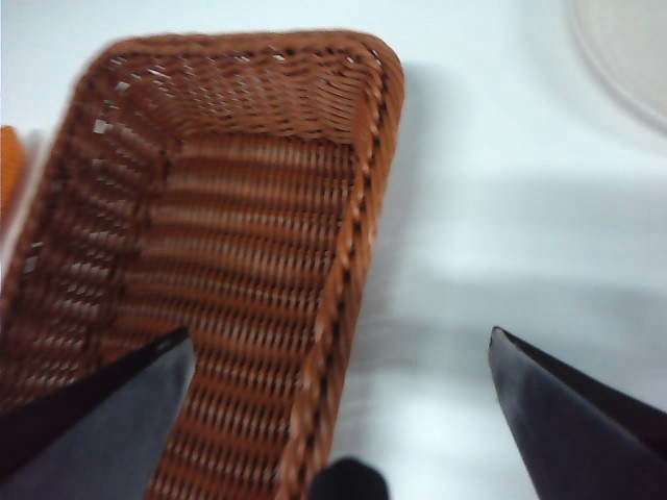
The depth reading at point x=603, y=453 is 0.084 m.
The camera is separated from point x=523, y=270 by 0.235 m.
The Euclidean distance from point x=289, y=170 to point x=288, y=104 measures 0.038 m.
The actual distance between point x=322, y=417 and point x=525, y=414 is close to 0.097 m.
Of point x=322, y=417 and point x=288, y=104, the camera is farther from point x=288, y=104.
